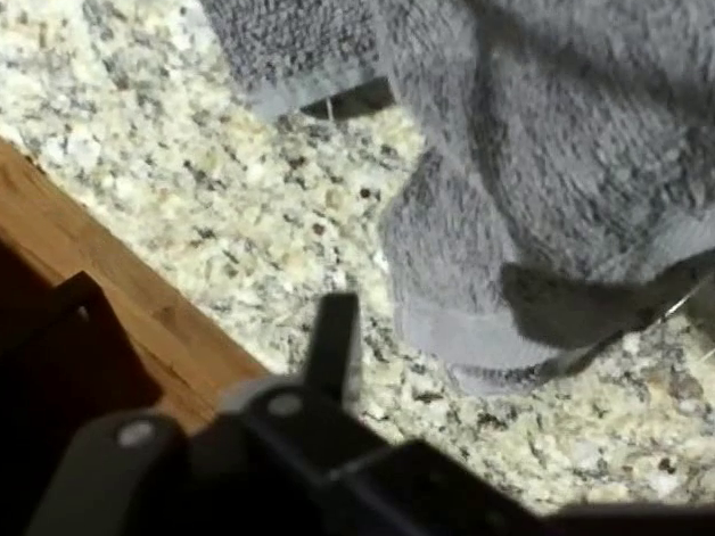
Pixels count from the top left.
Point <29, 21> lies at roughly twenty-seven centimetres from the camera.
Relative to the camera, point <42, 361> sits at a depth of one hundred forty-four centimetres.
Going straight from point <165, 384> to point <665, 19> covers one hundred thirty-three centimetres.
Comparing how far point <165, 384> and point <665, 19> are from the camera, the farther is point <165, 384>.
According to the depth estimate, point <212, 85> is twenty-six centimetres from the camera.
